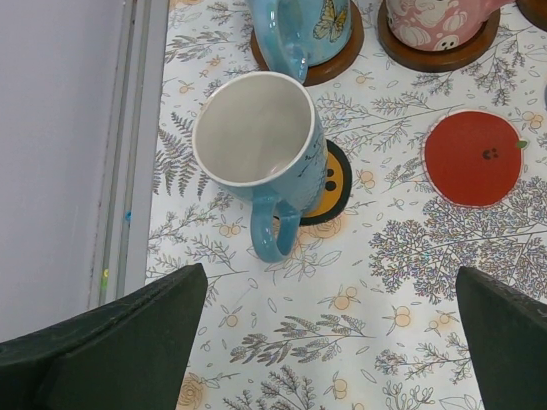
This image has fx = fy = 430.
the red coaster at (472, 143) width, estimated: 3 inches.
